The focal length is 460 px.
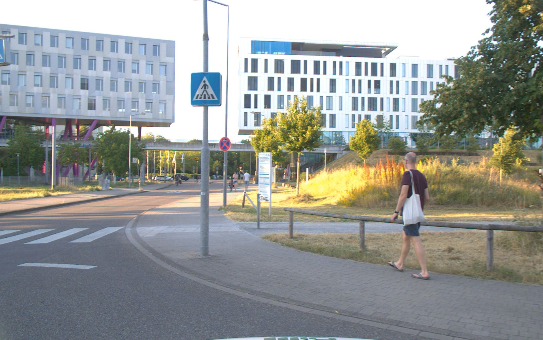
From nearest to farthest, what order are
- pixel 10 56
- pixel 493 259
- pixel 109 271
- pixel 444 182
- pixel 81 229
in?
pixel 109 271 → pixel 493 259 → pixel 81 229 → pixel 10 56 → pixel 444 182

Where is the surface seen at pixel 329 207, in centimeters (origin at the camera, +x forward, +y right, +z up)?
(2052, 241, -172)

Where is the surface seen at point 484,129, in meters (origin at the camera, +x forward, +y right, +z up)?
(9.46, 4.32, 0.74)

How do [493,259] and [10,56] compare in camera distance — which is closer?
[493,259]

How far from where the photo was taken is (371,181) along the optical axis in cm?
2269

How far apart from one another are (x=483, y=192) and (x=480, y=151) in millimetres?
61338

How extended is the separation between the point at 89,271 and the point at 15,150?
6754cm

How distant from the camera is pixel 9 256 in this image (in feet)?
30.3

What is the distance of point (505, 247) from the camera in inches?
348

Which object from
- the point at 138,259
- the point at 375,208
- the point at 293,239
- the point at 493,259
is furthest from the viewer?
the point at 375,208

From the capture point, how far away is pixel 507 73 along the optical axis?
9.23 meters

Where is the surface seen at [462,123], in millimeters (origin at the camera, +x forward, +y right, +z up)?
(8566, 3494, 784)

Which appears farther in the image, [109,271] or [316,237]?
[316,237]

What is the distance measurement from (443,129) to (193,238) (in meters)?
6.28

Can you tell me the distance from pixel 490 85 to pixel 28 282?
8.52m

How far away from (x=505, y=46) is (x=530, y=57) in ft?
2.02

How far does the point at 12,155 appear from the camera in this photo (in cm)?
6700

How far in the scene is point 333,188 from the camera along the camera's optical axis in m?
28.3

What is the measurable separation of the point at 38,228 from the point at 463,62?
12.9 metres

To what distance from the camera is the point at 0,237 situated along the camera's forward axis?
12552mm

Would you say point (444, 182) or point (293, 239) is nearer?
point (293, 239)

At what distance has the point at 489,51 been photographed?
30.2 feet

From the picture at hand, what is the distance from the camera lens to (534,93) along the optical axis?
336 inches
